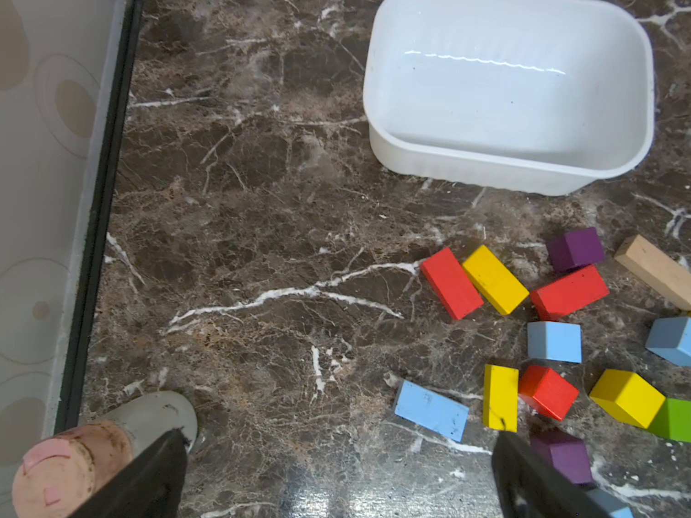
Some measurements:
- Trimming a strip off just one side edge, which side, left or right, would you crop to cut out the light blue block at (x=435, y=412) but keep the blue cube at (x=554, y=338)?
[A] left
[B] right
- [A] left
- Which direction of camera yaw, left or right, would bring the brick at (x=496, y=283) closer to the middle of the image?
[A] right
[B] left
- [A] right
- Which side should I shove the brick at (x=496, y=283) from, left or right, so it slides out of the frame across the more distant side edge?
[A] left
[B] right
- [B] right
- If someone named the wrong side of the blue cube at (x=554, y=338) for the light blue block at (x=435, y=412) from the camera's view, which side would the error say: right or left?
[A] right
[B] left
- [A] right
